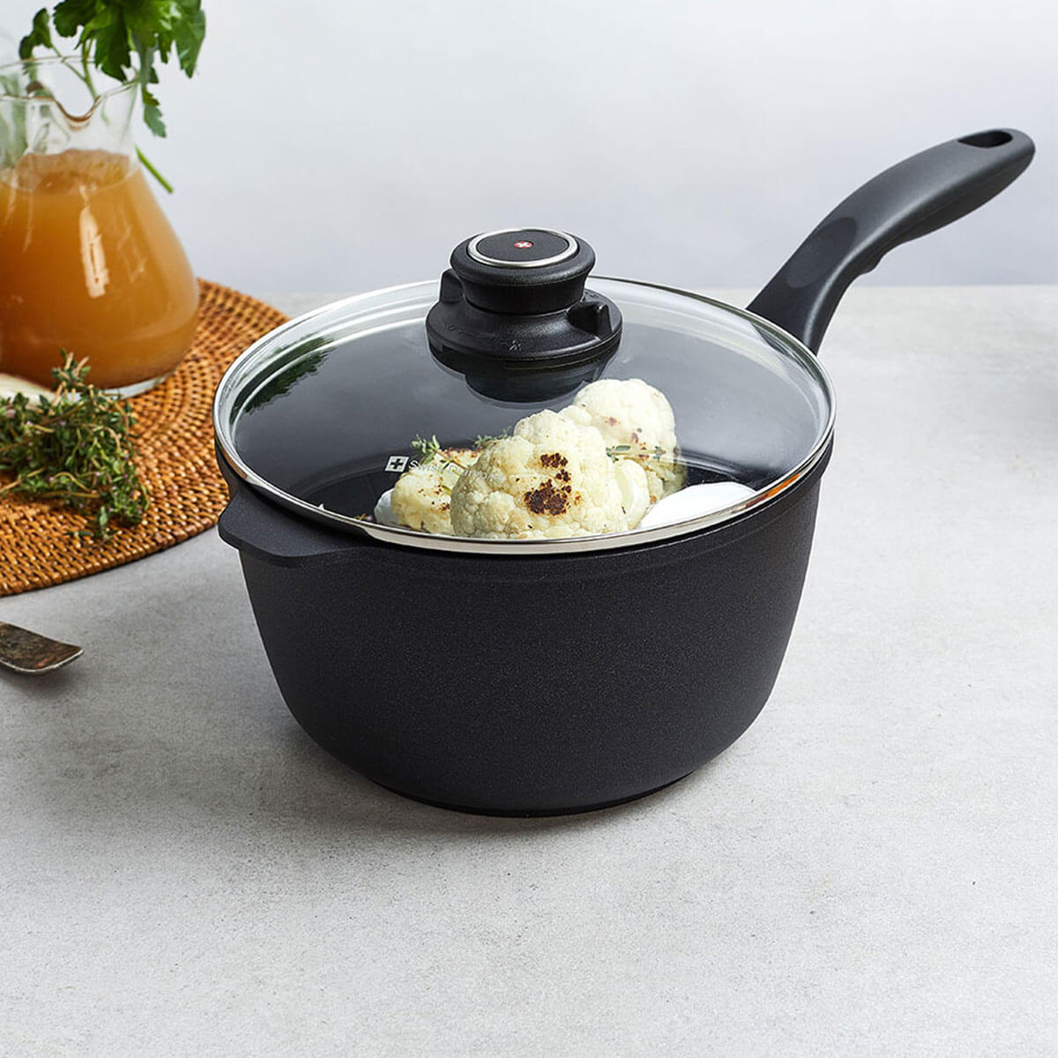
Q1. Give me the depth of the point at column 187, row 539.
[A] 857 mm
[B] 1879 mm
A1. A

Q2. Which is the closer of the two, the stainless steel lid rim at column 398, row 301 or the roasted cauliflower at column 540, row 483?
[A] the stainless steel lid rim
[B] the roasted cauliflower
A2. B

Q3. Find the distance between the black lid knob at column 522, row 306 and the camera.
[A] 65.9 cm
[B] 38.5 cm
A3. A

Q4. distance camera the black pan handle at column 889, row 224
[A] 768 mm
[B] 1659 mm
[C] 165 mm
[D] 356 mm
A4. A

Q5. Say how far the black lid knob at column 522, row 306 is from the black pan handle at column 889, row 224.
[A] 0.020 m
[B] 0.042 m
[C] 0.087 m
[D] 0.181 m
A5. D

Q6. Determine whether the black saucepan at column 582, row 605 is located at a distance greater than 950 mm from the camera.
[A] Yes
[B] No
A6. B

